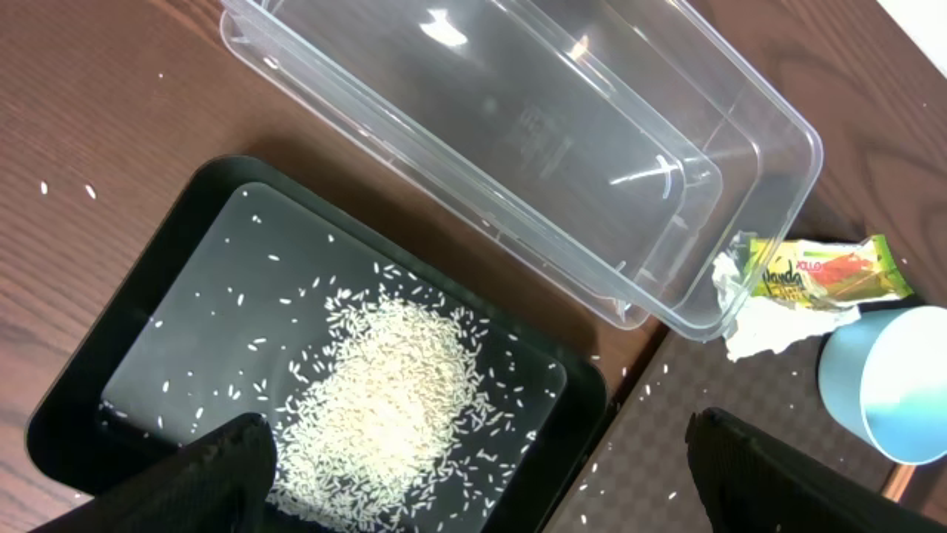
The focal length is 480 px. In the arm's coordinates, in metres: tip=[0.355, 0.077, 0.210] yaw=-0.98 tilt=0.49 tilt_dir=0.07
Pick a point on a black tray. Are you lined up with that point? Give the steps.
Black tray: pixel (107, 379)
Spot straight below the gripper: (386, 308)
Gap right in the picture ≈ -0.155 m
Gap up in the picture ≈ -0.038 m
Picture right, in the arm's axes = (cos(yaw), sin(yaw)) = (cos(-0.98), sin(-0.98)) = (0.557, -0.830)
Picture up, in the arm's axes = (-sin(yaw), cos(yaw)) = (0.830, 0.557)
Move = gap right · picture right + gap up · picture up = -0.155 · (0.557, -0.830) + (-0.038) · (0.830, 0.557) = (-0.118, 0.107) m
Goal = tip + move = (0.355, 0.077) + (-0.118, 0.107) = (0.237, 0.184) m
Distance to move = √((-0.118)² + 0.107²) = 0.159 m
Lined up (within 0.02 m)? 0.159 ≥ 0.02, so no
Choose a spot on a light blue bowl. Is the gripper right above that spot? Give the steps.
Light blue bowl: pixel (866, 354)
Spot straight below the gripper: (386, 308)
Gap right in the picture ≈ 0.342 m
Gap up in the picture ≈ -0.036 m
Picture right, in the arm's axes = (cos(yaw), sin(yaw)) = (cos(-0.98), sin(-0.98)) = (0.557, -0.830)
Picture up, in the arm's axes = (-sin(yaw), cos(yaw)) = (0.830, 0.557)
Move = gap right · picture right + gap up · picture up = 0.342 · (0.557, -0.830) + (-0.036) · (0.830, 0.557) = (0.161, -0.304) m
Goal = tip + move = (0.355, 0.077) + (0.161, -0.304) = (0.516, -0.227) m
Distance to move = √(0.161² + (-0.304)²) = 0.344 m
Lined up (within 0.02 m)? 0.344 ≥ 0.02, so no
